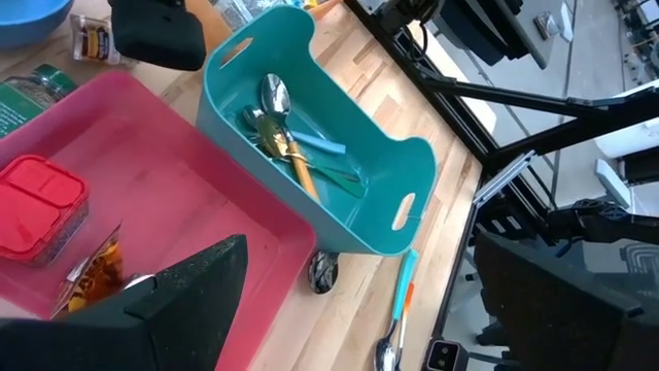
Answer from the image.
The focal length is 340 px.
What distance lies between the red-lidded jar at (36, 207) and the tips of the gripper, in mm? approximately 238mm
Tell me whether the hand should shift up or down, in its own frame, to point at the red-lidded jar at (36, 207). down
